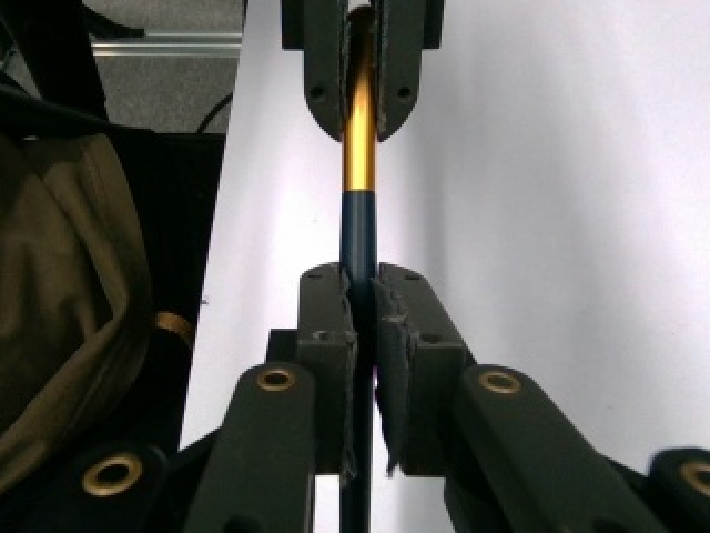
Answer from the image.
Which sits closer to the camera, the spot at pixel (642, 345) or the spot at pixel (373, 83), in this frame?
the spot at pixel (373, 83)

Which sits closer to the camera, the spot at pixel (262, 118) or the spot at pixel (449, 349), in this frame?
the spot at pixel (449, 349)

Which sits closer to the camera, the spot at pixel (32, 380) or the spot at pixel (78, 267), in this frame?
the spot at pixel (32, 380)

